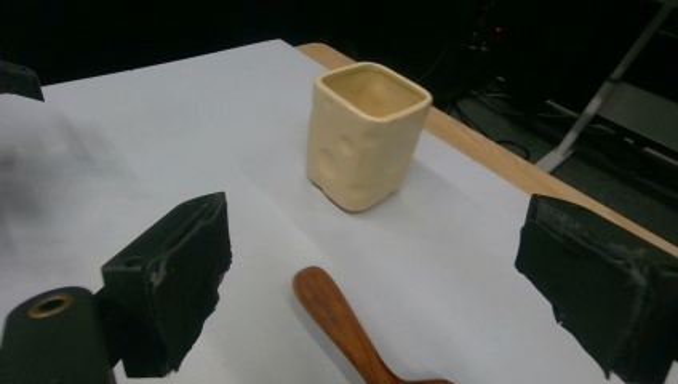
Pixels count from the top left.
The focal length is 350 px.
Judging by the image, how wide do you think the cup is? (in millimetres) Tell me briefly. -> 97 mm or so.
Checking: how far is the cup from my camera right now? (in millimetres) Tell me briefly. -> 342 mm, roughly.
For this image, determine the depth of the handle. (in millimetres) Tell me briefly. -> 252 mm or so.
